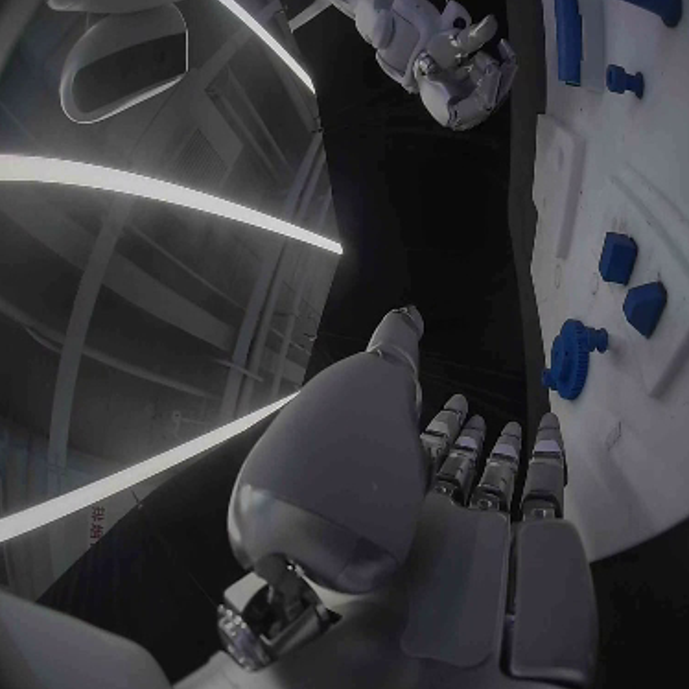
Quick one: depth of the spot at pixel column 186, row 310?
Options: 1918 mm | 3939 mm
-> 1918 mm
how far past the spot at pixel column 553, row 284 is the spot at pixel column 229, row 100, depth-wise
Options: 1142 mm | 779 mm | 1675 mm
-> 1675 mm
For my depth test, please say which of the spot at pixel column 577, row 164 and the spot at pixel column 562, row 196 is the farther object.
Options: the spot at pixel column 562, row 196 | the spot at pixel column 577, row 164
-> the spot at pixel column 562, row 196
how far away is the spot at pixel column 553, row 284 from the spot at pixel column 564, row 334
Options: 151 mm | 88 mm
-> 88 mm
Verify: the spot at pixel column 564, row 334 has smaller depth from the camera than the spot at pixel column 227, row 312.
Options: No | Yes
-> Yes
How far from the spot at pixel column 577, row 164 is the spot at pixel column 562, row 196?
Options: 16 mm | 8 mm | 30 mm
-> 30 mm
